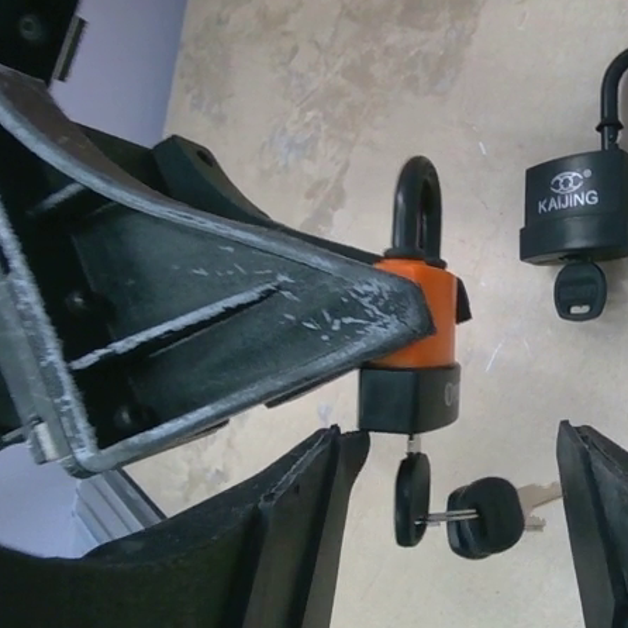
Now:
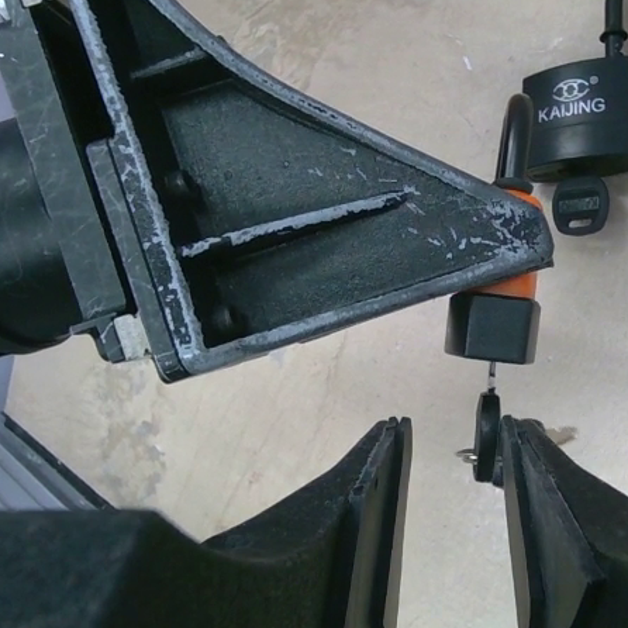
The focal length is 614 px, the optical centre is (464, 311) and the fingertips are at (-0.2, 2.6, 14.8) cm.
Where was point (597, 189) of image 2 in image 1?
[594, 277]
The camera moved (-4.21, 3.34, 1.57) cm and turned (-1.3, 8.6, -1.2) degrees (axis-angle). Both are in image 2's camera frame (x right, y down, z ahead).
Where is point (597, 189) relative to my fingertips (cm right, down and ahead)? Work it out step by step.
Match in image 1: (594, 277)
Lens distortion: small
With the camera's turn undone = (594, 277) rotated by (1.3, -8.6, 1.2) degrees = (501, 266)
Shift in x = 501 - 597 = -96 px
Pixels from centre = 501 - 464 = 37 px
Depth = (focal length * move right - pixels from centre * move ahead) / shift = (614 * (-4.21) - 37 * 1.57) / (-96) = (-2584.94 - 58.09) / (-96) = -2643.03 / (-96) = 27.5 cm
Right of the camera = (x - centre x) * depth / focal length = (597 - 464) * 27.5 / 614 = 6.0 cm
Down from the camera = (y - centre y) * depth / focal length = (189 - 311) * 27.5 / 614 = -5.5 cm
From the fingertips = (right, down, depth) - fingertips = (6.0, -5.5, 27.5) - (-0.2, 2.6, 14.8) = (6.2, -8.1, 12.7) cm
Between the fingers? no
